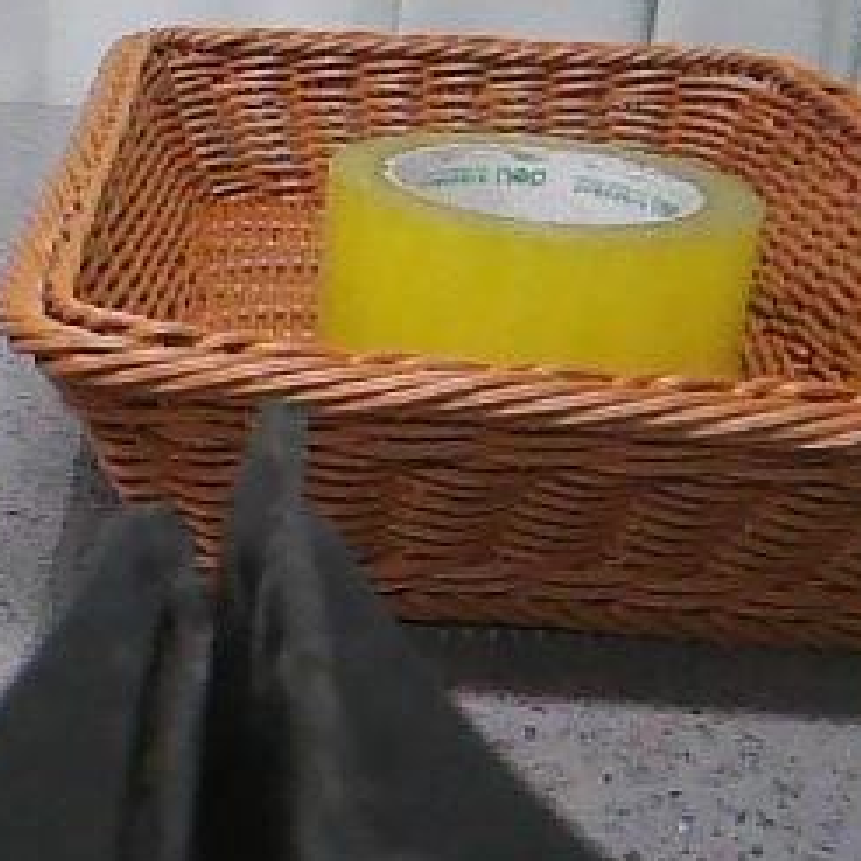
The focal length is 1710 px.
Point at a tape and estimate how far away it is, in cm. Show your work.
Position in the image: (470, 243)
Endpoints: (323, 236), (752, 264)
Size in pixels = √((752 - 323)² + (264 - 236)²) = 430 px
Actual size ≈ 10.5 cm
Distance from the camera = focal length · actual size / size in pixels = 1710 · 10.5 / 430 = 41.8 cm
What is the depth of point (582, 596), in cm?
33.9
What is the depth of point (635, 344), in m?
0.40
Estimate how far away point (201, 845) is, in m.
0.10
